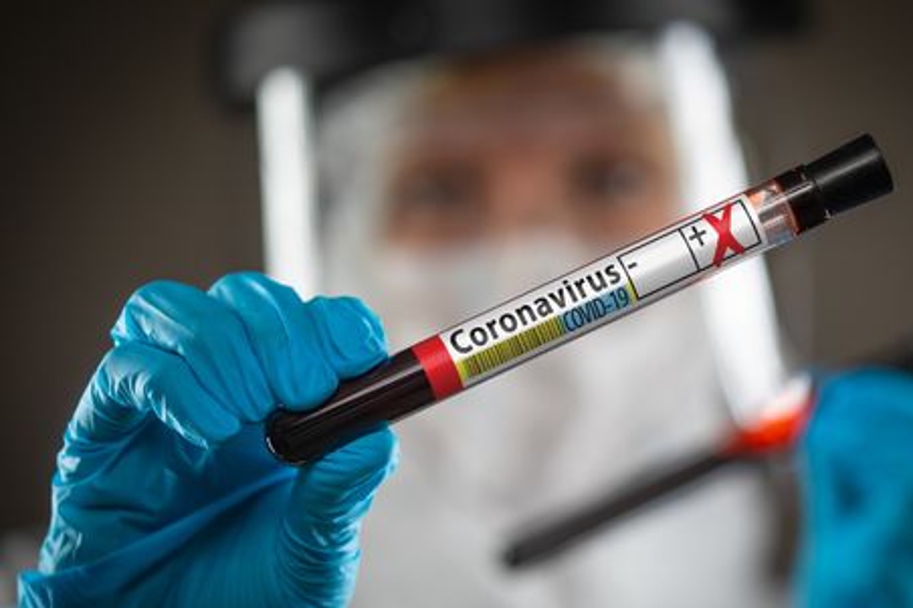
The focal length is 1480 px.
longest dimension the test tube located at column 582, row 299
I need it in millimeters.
Around 125 mm, longest side.
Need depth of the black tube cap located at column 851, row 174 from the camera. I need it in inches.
About 10.8 in from the camera.
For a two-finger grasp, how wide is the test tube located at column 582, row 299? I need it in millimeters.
11 mm
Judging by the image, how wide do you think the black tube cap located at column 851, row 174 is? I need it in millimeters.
About 13 mm.
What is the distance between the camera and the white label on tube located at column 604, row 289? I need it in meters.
Maybe 0.277 m.
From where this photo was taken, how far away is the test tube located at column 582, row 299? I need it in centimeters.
About 27.6 cm.
